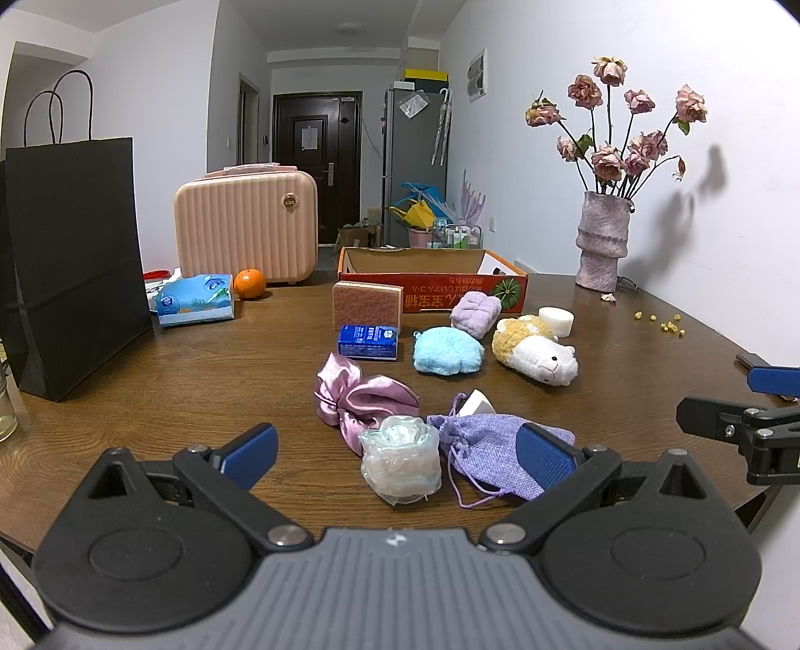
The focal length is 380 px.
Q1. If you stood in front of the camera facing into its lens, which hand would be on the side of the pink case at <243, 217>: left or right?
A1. right

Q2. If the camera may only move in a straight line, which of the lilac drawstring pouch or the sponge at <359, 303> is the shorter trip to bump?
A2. the lilac drawstring pouch

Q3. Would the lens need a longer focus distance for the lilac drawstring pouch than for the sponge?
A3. no

